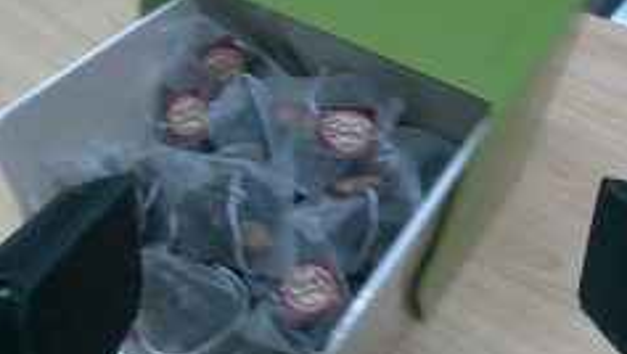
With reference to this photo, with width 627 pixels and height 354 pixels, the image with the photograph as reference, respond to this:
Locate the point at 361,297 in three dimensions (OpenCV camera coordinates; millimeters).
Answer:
(12, 30, 142)

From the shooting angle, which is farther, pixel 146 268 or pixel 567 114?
pixel 567 114

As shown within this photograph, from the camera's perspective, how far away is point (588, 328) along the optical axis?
26.5 cm

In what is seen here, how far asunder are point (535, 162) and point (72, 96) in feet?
0.839

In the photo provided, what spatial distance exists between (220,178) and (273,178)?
0.017 m

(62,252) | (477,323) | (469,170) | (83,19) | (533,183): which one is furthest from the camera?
(83,19)

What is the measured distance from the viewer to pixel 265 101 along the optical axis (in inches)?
8.53

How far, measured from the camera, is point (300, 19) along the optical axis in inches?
7.90

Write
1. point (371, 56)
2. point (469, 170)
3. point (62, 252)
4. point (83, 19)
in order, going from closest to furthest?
point (62, 252)
point (469, 170)
point (371, 56)
point (83, 19)

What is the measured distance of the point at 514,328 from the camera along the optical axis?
0.865ft

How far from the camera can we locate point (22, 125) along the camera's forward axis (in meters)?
0.195

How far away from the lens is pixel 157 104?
23.3 centimetres

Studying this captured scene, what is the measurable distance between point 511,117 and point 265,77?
9.9cm

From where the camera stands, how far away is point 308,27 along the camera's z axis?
0.200 m

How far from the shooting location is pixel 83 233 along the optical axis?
0.074 meters

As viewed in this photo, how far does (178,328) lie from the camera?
18.1 centimetres

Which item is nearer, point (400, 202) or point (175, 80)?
point (400, 202)

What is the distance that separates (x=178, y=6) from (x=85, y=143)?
6.6cm

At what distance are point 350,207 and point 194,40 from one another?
105 mm

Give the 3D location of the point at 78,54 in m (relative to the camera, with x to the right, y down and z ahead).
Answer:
(-0.166, -0.087, 0.401)

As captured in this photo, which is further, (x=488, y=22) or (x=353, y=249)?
(x=488, y=22)

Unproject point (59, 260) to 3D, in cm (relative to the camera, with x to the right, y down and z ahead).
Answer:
(-3.0, 1.0, 6.8)

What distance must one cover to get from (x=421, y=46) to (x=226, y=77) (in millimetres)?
80
